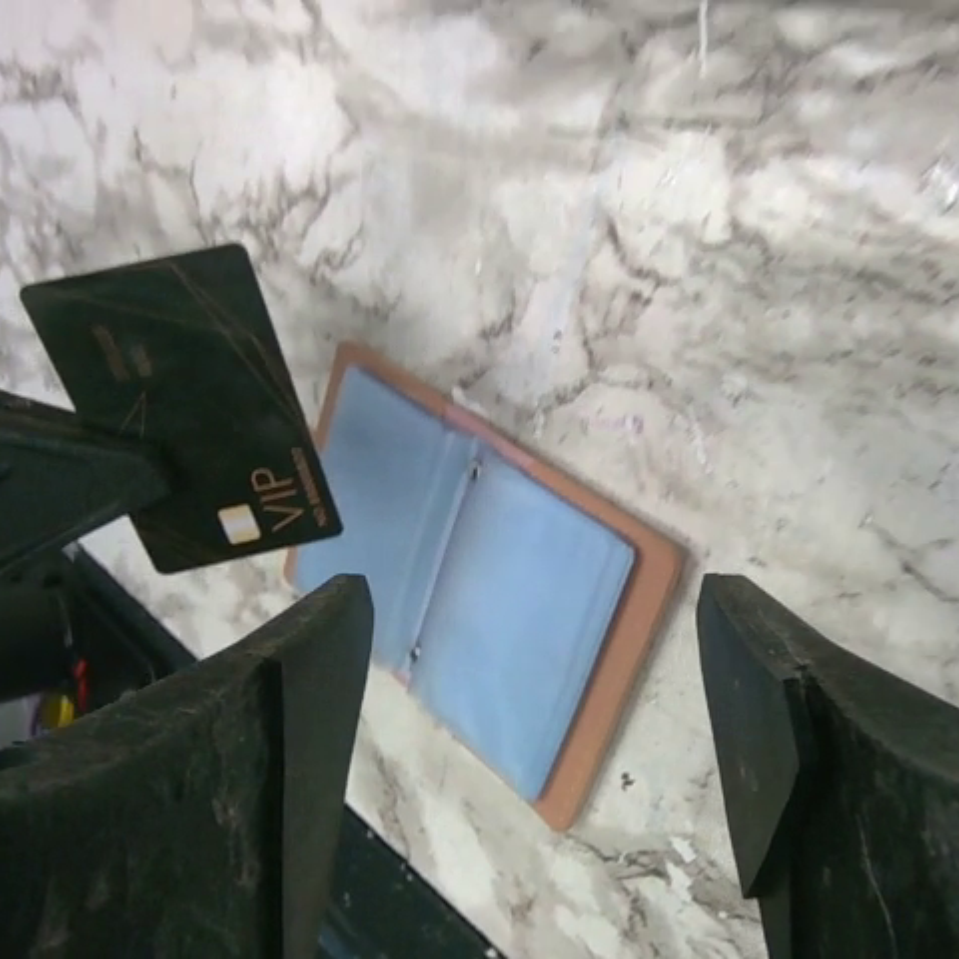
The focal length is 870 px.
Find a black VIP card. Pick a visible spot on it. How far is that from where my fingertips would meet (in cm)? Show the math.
Where the fingertips would meet: pixel (536, 592), depth ~ 14.9 cm
Black VIP card: pixel (154, 330), depth ~ 20.8 cm
Ahead = object depth - fingertip depth = 20.8 - 14.9 = 5.9 cm
Right of the fingertips ~ -9.5 cm
Down from the fingertips ~ -5.6 cm
Distance = sqrt(ahead**2 + right**2 + down**2) = sqrt(5.9**2 + (-9.5)**2 + (-5.6)**2) = 12.5 cm
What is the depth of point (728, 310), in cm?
22.9
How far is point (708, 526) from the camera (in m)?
0.239
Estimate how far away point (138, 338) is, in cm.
20.8
